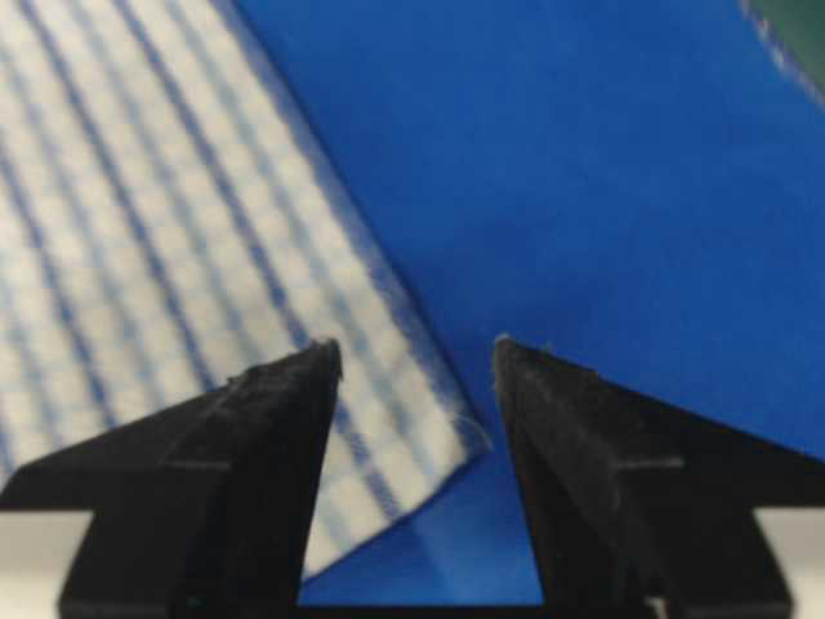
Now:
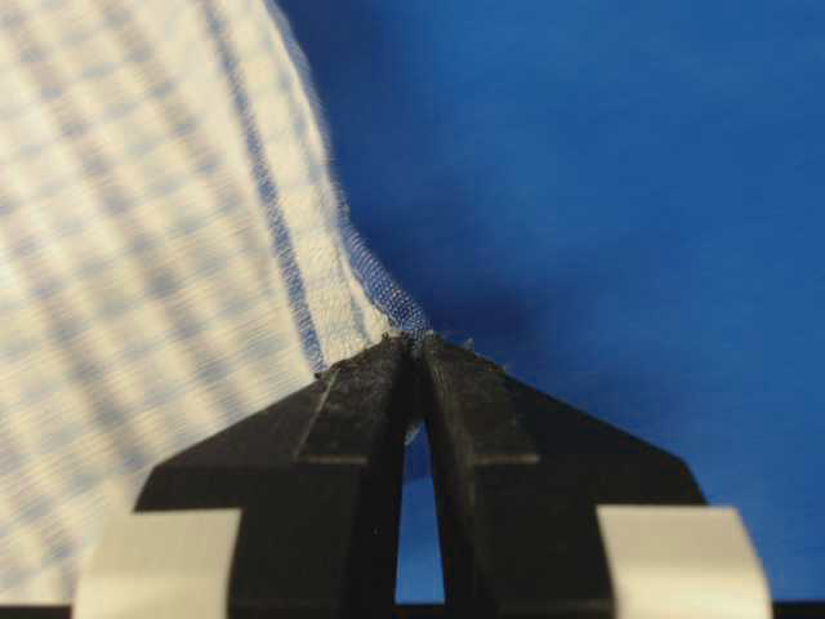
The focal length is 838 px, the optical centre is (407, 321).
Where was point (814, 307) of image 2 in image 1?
[736, 408]
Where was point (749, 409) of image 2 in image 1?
hidden
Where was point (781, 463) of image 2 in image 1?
hidden
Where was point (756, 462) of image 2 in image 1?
hidden
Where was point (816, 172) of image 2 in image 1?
[733, 281]
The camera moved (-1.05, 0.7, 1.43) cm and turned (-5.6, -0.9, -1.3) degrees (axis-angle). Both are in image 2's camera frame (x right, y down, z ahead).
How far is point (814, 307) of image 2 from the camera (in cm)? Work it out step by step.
In image 1: (736, 408)
Lens distortion: small
With the camera's turn undone = (736, 408) rotated by (5.6, 0.9, 1.3) degrees = (748, 334)
Disparity in x = 748 − 814 = -66 px
Pixels from centre = 748 − 407 = 341 px
Depth = (focal length × move right − pixels from centre × move ahead) ÷ disparity = (838 × (-1.05) − 341 × 1.43) ÷ (-66) = (-879.9 − 487.63) ÷ (-66) = -1367.53 ÷ (-66) = 20.7 cm
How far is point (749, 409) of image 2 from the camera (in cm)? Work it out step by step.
In image 1: hidden, so can't triangulate
Depth ≈ 20.2 cm
